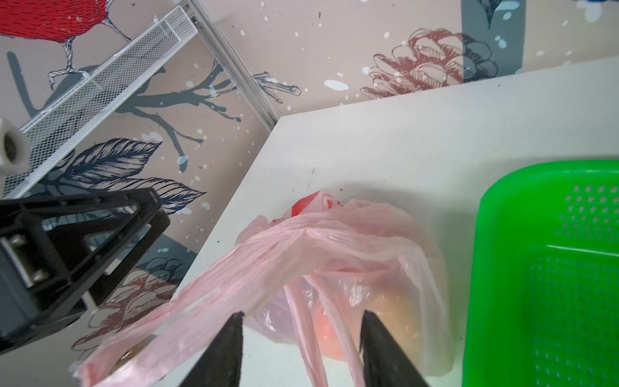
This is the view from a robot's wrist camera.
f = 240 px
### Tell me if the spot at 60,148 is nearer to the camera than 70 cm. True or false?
True

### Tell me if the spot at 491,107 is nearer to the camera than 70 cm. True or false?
True

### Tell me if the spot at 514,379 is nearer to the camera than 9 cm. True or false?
False

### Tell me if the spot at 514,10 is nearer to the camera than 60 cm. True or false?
True

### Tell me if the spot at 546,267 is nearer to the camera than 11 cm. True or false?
False

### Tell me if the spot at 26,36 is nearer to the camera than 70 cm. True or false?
True

